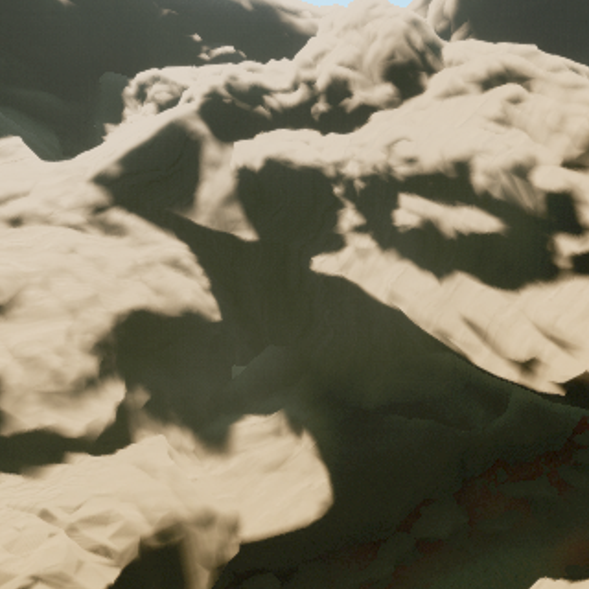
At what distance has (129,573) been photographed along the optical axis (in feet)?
67.4

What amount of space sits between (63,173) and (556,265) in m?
27.4

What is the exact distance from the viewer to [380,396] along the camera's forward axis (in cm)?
2934

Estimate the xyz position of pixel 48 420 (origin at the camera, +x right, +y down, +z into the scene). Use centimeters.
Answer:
(-923, 492, 2375)

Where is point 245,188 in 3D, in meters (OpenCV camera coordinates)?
(-2.63, -6.12, 36.06)

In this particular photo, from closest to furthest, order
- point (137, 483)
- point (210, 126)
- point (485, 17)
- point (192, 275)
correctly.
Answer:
point (137, 483), point (192, 275), point (210, 126), point (485, 17)

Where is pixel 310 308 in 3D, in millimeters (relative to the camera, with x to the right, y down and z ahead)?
(1077, 882, 34440)

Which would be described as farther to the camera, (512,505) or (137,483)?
(512,505)

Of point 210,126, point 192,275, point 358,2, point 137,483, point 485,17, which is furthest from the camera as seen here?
point 485,17

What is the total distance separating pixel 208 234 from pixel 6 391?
49.0 ft

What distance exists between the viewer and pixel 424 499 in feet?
109

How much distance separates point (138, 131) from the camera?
3924cm

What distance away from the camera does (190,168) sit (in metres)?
37.7

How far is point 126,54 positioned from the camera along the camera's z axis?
191 feet

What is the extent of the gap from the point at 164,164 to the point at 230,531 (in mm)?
22681

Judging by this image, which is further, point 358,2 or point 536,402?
point 358,2

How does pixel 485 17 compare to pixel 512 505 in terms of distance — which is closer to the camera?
pixel 512 505

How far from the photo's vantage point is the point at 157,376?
29.0 m

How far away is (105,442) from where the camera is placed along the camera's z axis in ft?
82.6

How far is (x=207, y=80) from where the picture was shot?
40635mm

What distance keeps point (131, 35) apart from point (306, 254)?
120 feet

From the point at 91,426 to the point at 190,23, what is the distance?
51.6 m

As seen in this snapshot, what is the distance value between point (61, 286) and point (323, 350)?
13359mm
